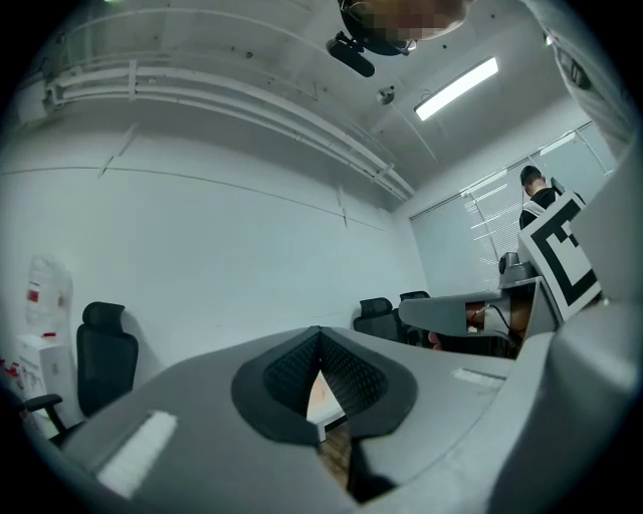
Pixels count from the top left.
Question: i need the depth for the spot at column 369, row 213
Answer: Roughly 2.176 meters from the viewpoint.

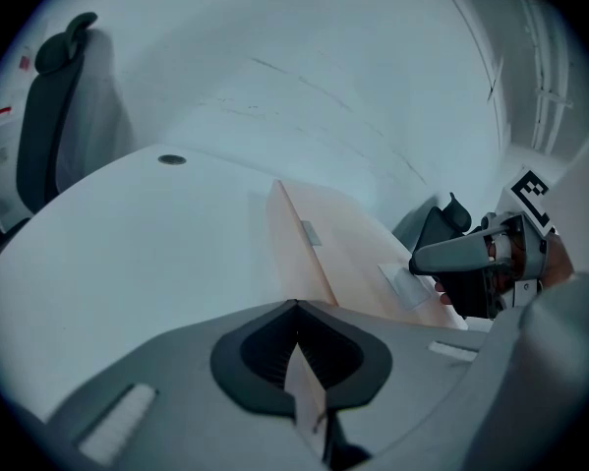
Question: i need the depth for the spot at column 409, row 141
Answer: Roughly 0.484 meters from the viewpoint.

